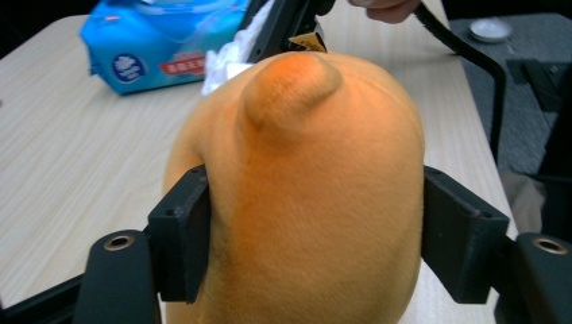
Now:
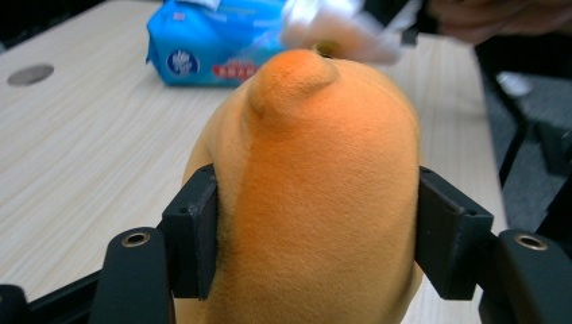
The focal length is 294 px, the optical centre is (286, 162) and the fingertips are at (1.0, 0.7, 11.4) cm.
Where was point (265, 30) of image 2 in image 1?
[206, 14]
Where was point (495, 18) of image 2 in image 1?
out of view
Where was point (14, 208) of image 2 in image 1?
out of view
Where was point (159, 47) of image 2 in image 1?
[100, 57]
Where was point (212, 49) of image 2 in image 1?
[155, 47]
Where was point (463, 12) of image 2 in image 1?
out of view
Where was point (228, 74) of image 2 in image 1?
[179, 70]
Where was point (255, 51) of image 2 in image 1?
[201, 39]
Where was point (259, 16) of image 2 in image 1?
[199, 3]
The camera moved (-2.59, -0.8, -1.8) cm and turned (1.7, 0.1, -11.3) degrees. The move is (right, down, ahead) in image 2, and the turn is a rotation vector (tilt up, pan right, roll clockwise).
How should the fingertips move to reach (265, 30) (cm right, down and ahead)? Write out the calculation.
In image 1: (206, 14)
Lens distortion: small
With the camera's turn undone = (206, 14) rotated by (-1.7, -0.1, 11.3) degrees = (236, 12)
Shift in x = 236 - 265 = -29 px
Pixels from centre = 236 - 286 = -50 px
Depth = (focal length · move right - pixels from centre · move ahead) / shift = (294 · (-2.59) - (-50) · (-1.8)) / (-29) = (-761.46 - 90) / (-29) = -851.46 / (-29) = 29.4 cm
Right of the camera = (x - centre x) · depth / focal length = (265 - 286) · 29.4 / 294 = -2.1 cm
Down from the camera = (y - centre y) · depth / focal length = (30 - 162) · 29.4 / 294 = -13.2 cm
From the fingertips = (right, down, depth) - fingertips = (-2.1, -13.2, 29.4) - (1.0, 0.7, 11.4) = (-3.1, -13.9, 18.0) cm
Between the fingers? no
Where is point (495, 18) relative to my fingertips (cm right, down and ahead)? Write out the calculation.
In image 1: out of view, so can't triangulate
Depth by eye ≈ 17.8 cm
Right of the camera ≈ 12.9 cm
Down from the camera ≈ -8.8 cm
From the fingertips = (right, down, depth) - fingertips = (12.9, -8.8, 17.8) - (1.0, 0.7, 11.4) = (11.9, -9.5, 6.4) cm
Between the fingers? no
